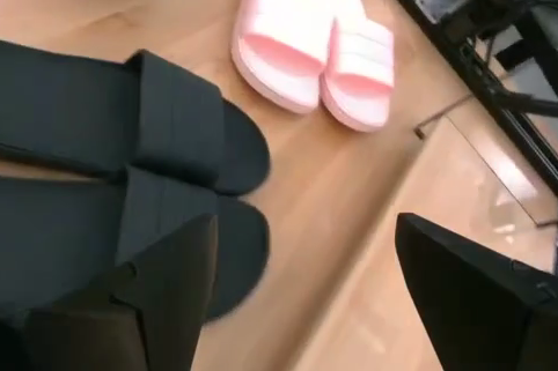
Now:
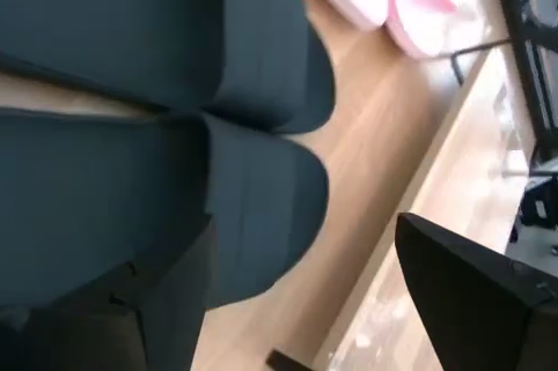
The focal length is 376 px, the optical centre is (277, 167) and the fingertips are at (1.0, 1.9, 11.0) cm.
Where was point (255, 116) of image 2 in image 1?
[181, 170]
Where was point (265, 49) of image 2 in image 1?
[177, 121]
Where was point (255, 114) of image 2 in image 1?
[181, 169]
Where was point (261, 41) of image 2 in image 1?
[173, 116]
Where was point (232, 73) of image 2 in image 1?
[148, 135]
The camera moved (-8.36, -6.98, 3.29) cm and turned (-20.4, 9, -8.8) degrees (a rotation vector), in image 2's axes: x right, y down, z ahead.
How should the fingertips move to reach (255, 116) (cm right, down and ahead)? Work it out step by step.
Match in image 1: (181, 170)
Lens distortion: small
With the camera's turn undone = (181, 170) rotated by (20.4, -9, 8.8) degrees = (117, 4)
Shift in x = 117 − 255 = -138 px
Pixels from centre = 117 − 277 = -160 px
Depth = (focal length × move right − pixels from centre × move ahead) / shift = (376 × (-8.36) − (-160) × 3.29) / (-138) = (-3143.36 − (-526.4)) / (-138) = -2616.96 / (-138) = 19.0 cm
Right of the camera = (x − centre x) × depth / focal length = (255 − 277) × 19.0 / 376 = -1.1 cm
Down from the camera = (y − centre y) × depth / focal length = (116 − 167) × 19.0 / 376 = -2.6 cm
From the fingertips = (right, down, depth) − fingertips = (-1.1, -2.6, 19.0) − (1.0, 1.9, 11.0) = (-2.1, -4.5, 8.0) cm
Between the fingers? no
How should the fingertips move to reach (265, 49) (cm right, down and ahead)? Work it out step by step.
Match in image 1: (177, 121)
Lens distortion: small
With the camera's turn undone = (177, 121) rotated by (20.4, -9, 8.8) degrees = (114, -59)
Shift in x = 114 − 265 = -151 px
Pixels from centre = 114 − 277 = -163 px
Depth = (focal length × move right − pixels from centre × move ahead) / shift = (376 × (-8.36) − (-163) × 3.29) / (-151) = (-3143.36 − (-536.27)) / (-151) = -2607.09 / (-151) = 17.3 cm
Right of the camera = (x − centre x) × depth / focal length = (265 − 277) × 17.3 / 376 = -0.6 cm
Down from the camera = (y − centre y) × depth / focal length = (49 − 167) × 17.3 / 376 = -5.4 cm
From the fingertips = (right, down, depth) − fingertips = (-0.6, -5.4, 17.3) − (1.0, 1.9, 11.0) = (-1.6, -7.3, 6.3) cm
Between the fingers? no
